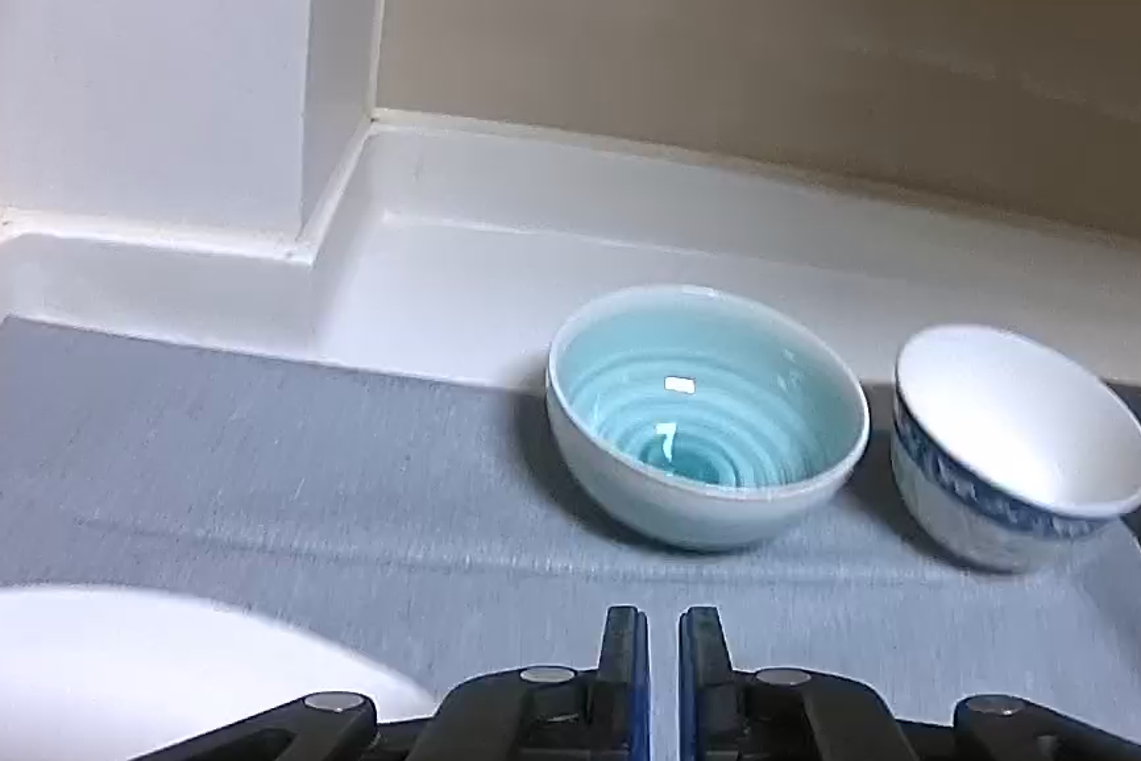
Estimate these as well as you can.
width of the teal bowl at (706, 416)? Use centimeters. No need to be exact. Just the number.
12
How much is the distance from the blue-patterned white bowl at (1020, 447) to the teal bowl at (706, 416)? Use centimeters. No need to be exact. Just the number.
14
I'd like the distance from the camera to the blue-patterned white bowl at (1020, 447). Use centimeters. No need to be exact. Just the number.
42
